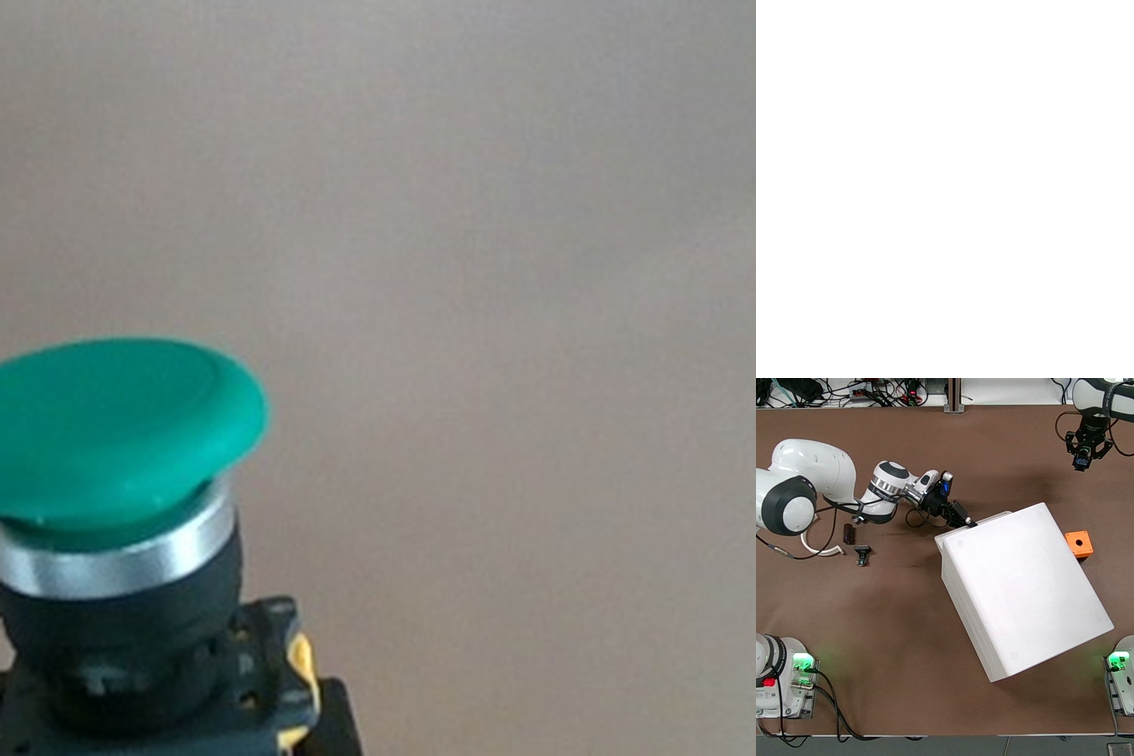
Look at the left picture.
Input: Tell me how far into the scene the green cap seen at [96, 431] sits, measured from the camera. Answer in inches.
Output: 4.9
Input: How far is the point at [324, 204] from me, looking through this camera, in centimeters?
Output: 28.5
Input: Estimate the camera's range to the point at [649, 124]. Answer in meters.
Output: 0.298
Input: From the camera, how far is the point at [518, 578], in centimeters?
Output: 34.4
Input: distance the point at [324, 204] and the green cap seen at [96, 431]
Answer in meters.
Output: 0.168
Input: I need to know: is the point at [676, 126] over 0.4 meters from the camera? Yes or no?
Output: No
